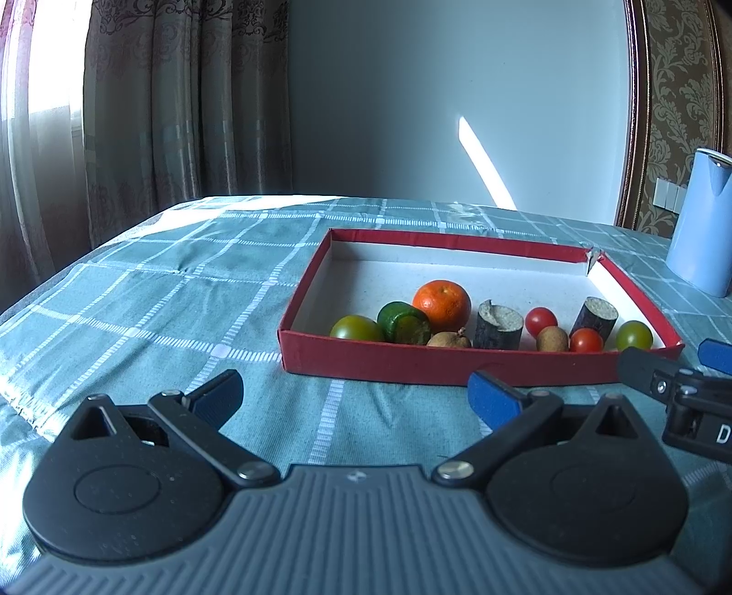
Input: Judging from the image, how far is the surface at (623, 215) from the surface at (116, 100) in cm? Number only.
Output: 149.3
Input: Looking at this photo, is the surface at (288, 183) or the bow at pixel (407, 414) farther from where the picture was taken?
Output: no bow in this image
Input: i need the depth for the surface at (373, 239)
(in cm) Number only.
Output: 36.2
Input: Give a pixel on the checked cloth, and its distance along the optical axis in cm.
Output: (137, 293), 29.8 cm
